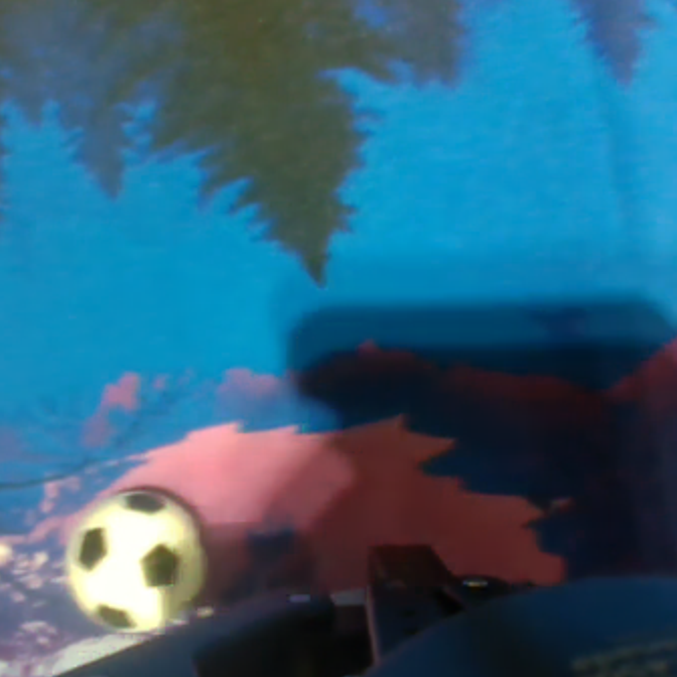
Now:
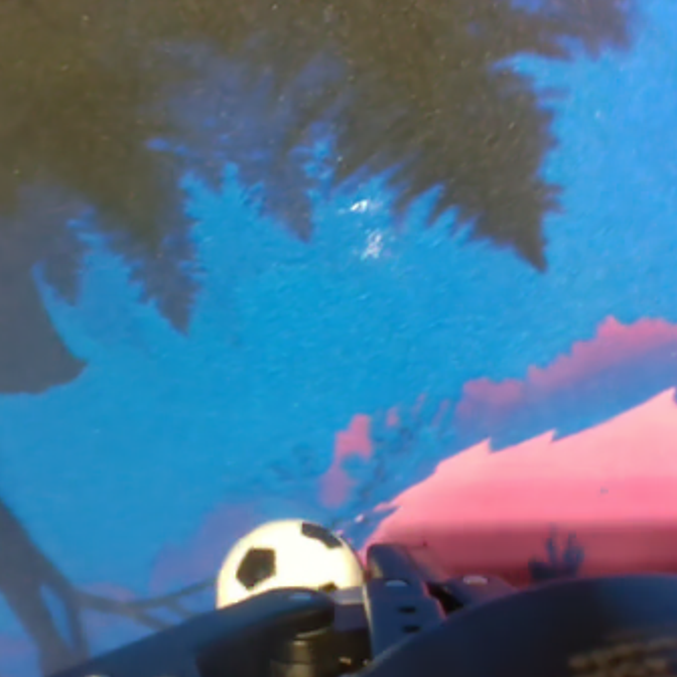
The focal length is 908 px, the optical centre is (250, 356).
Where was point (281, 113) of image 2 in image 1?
[111, 64]
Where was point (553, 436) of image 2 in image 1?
[295, 430]
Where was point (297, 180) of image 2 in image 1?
[115, 136]
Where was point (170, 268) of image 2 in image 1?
out of view
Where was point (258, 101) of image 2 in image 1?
[91, 45]
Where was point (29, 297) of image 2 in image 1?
out of view
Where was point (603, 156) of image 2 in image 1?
[402, 188]
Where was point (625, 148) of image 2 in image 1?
[424, 185]
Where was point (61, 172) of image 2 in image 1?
out of view
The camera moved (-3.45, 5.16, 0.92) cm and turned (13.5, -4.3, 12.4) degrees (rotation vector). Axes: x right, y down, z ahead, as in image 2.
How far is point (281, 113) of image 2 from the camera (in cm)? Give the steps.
Match in image 1: (111, 64)
Lens distortion: small
Without the rotation = (111, 64) rotated by (-13.5, 4.3, -12.4) degrees = (150, 315)
Disparity in y = 315 − 113 = 202 px
Pixels from centre = 315 − 356 = -41 px
Depth = (focal length × move down − pixels from centre × move ahead) / disparity = (908 × 5.16 − (-41) × 0.92) / 202 = (4685.28 − (-37.72)) / 202 = 4723 / 202 = 23.4 cm
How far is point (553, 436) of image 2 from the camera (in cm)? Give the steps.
Match in image 1: (295, 430)
Lens distortion: small
Without the rotation = (295, 430) rotated by (-13.5, 4.3, -12.4) degrees = (407, 634)
Disparity in y = 634 − 436 = 198 px
Pixels from centre = 634 − 356 = 278 px
Depth = (focal length × move down − pixels from centre × move ahead) / disparity = (908 × 5.16 − 278 × 0.92) / 198 = (4685.28 − 255.76) / 198 = 4429.52 / 198 = 22.4 cm
